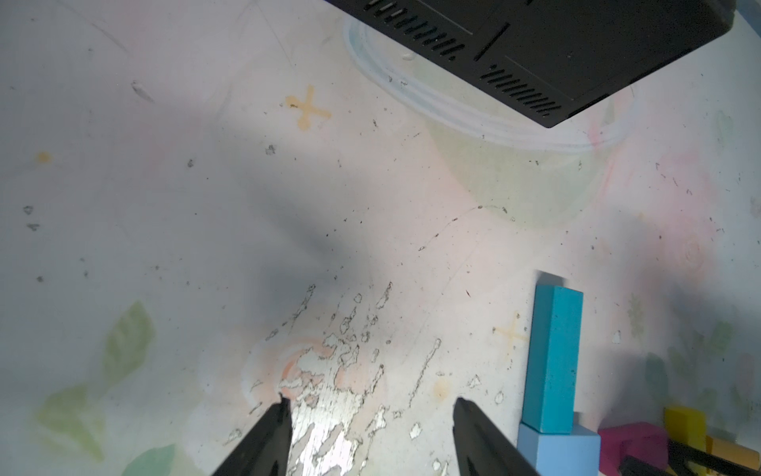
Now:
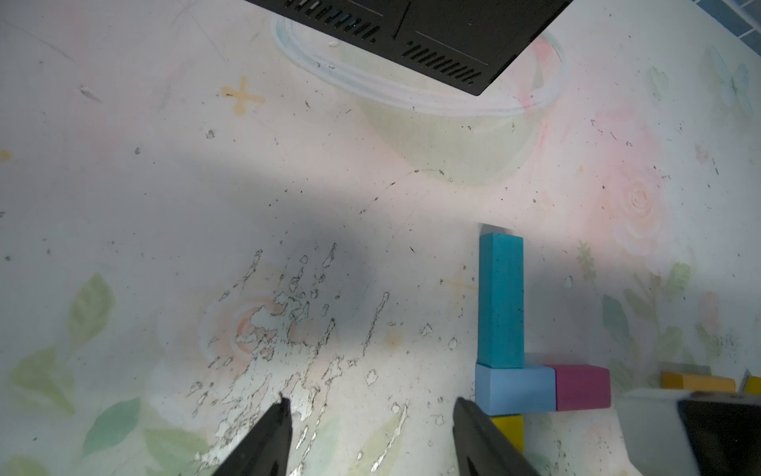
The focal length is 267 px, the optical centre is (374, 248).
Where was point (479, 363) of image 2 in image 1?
[525, 423]
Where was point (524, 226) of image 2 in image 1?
[580, 274]
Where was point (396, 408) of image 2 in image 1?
[437, 465]
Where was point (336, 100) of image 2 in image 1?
[405, 122]
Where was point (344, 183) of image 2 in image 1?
[406, 215]
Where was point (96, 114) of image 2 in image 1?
[148, 117]
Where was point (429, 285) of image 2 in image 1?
[481, 333]
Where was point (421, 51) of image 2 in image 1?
[502, 76]
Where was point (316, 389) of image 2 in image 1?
[359, 442]
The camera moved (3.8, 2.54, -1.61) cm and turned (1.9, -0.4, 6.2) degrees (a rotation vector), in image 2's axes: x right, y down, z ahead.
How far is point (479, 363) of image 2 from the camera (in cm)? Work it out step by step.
In image 1: (525, 423)
Lens distortion: small, but non-square pixels can throw off triangulation
Depth ≈ 19.0 cm
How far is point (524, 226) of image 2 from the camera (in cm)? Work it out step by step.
In image 1: (580, 274)
Lens distortion: small
With the camera's turn undone = (580, 274) rotated by (-1.9, 0.4, -6.2) degrees = (586, 260)
Shift in x = 586 - 524 = 62 px
Pixels from centre = 586 - 374 = 212 px
Depth = (focal length · move right - pixels from centre · move ahead) / shift = (267 · 3.8 - 212 · (-1.61)) / 62 = (1014.6 - (-341.32)) / 62 = 1355.92 / 62 = 21.9 cm
